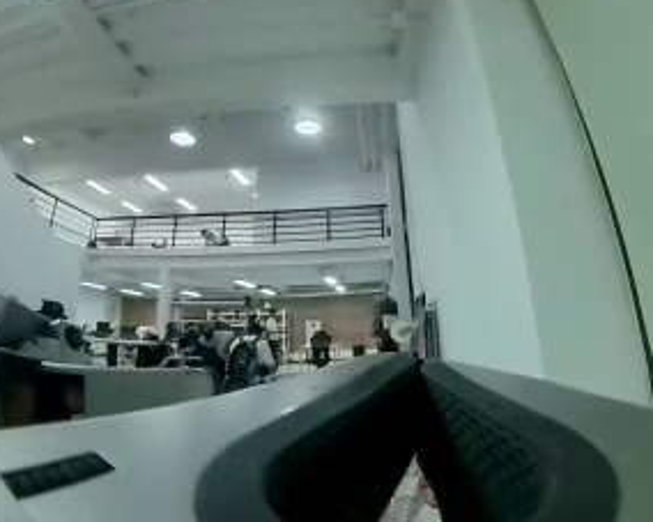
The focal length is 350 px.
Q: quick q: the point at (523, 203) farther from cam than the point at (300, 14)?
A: no
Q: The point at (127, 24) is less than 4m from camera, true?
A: yes
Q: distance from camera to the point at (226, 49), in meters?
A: 1.76m
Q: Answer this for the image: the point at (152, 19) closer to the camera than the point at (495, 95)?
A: no
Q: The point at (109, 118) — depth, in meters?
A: 2.17m
